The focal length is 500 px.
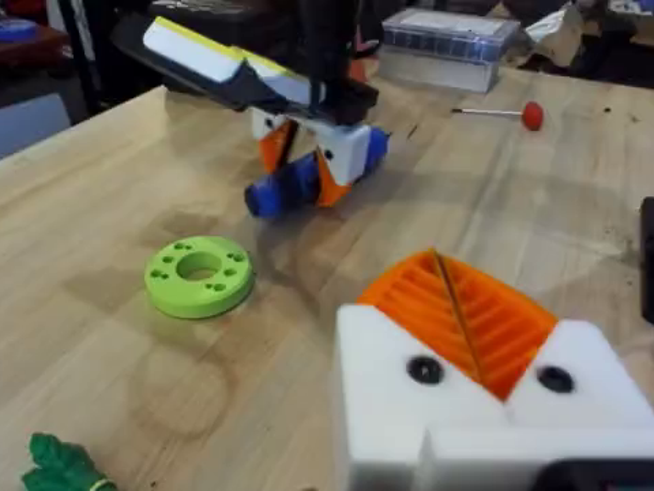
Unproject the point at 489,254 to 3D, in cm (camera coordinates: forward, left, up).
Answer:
(46.8, -15.2, -0.8)

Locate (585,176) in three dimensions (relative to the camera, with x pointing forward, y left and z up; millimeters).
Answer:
(588, -302, 80)

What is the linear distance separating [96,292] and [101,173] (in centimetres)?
21.1

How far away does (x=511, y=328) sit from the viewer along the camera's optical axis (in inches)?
5.31

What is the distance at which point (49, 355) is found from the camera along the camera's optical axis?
36.0 cm

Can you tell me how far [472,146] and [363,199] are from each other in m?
0.197

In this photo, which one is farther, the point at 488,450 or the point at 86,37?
the point at 86,37

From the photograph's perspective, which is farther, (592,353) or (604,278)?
(604,278)

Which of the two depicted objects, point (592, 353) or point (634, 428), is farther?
point (592, 353)

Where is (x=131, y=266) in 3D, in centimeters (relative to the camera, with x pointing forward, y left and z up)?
(44.2, 17.6, -1.9)

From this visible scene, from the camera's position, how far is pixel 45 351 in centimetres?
36.3

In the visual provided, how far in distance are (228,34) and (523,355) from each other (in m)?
0.670

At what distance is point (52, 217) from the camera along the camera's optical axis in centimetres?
50.0

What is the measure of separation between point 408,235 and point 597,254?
0.576 ft

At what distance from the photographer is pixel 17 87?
1.469 meters

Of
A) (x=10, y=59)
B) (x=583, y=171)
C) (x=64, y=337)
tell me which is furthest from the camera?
(x=10, y=59)

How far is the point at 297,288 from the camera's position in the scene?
16.67 inches

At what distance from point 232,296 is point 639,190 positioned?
0.472 metres

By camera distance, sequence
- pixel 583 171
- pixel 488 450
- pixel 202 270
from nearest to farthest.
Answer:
pixel 488 450 < pixel 202 270 < pixel 583 171

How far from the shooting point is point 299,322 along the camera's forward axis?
391 millimetres

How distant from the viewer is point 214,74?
14.31 inches

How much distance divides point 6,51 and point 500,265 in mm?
1423

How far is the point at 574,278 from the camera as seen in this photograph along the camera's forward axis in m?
0.441
